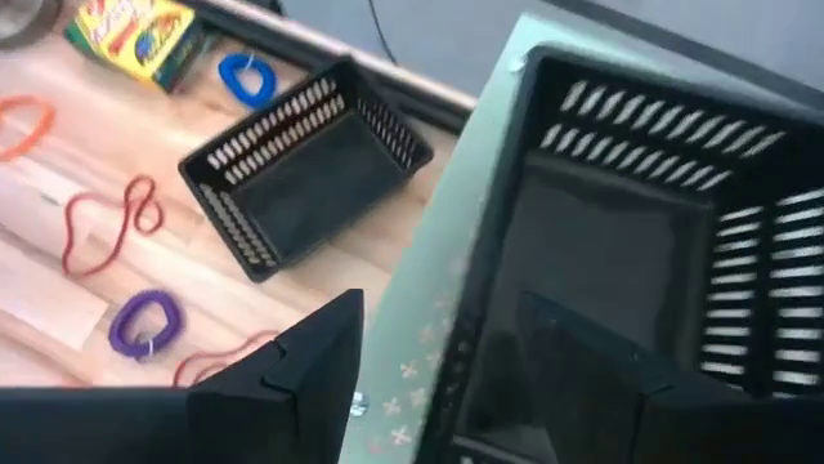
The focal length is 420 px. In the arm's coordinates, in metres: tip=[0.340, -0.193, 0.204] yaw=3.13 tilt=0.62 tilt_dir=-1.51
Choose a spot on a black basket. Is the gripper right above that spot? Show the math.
Black basket: pixel (618, 258)
Going straight down, the gripper lands at: (443, 319)
Offset right in the picture ≈ 0.076 m
Offset up in the picture ≈ 0.026 m
Picture right, in the arm's axes = (cos(yaw), sin(yaw)) = (cos(3.13), sin(3.13)) = (-1.000, 0.012)
Picture up, in the arm's axes = (-sin(yaw), cos(yaw)) = (-0.012, -1.000)
Move = offset right * picture right + offset up * picture up = 0.076 * (-1.000, 0.012) + 0.026 * (-0.012, -1.000) = (-0.076, -0.025) m
New position = tip + move = (0.340, -0.193) + (-0.076, -0.025) = (0.264, -0.218) m
Distance to move = sqrt((-0.076)^2 + (-0.025)^2) = 0.080 m
Lined up (within 0.02 m)? 0.080 >= 0.02, so no
